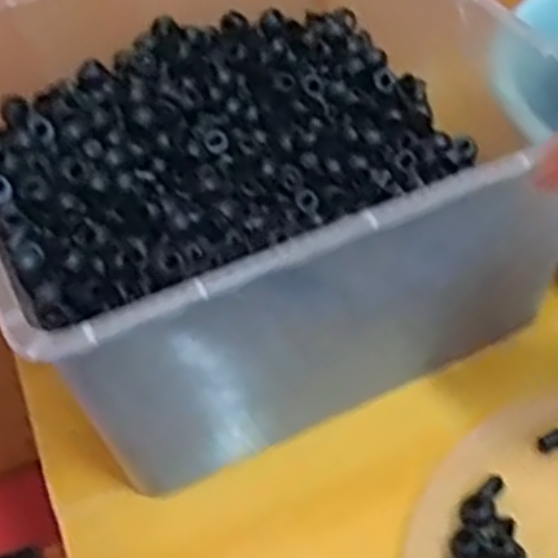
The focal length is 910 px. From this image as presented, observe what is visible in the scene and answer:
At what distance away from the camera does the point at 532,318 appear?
50.6cm

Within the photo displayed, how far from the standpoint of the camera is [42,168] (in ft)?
1.666

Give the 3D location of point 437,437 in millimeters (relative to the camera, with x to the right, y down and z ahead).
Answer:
(82, 82, 461)

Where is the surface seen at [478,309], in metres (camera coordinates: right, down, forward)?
(0.110, 0.017, 0.494)

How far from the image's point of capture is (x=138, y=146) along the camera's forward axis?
1.774ft

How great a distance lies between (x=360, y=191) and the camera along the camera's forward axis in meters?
0.558

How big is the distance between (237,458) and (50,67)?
29.9 cm

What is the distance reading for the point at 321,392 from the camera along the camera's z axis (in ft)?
1.586

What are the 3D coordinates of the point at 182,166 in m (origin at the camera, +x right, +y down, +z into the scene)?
(-0.056, -0.065, 0.548)

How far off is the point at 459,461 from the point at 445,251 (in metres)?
0.113

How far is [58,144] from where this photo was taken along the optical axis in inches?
20.63

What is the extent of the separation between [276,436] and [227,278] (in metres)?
0.143

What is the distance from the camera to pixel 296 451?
0.468 metres

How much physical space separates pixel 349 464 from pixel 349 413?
32 millimetres

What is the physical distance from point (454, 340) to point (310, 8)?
260 millimetres

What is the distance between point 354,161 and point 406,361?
14.4cm

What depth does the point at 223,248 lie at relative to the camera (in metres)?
0.498

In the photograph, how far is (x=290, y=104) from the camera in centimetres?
60.0
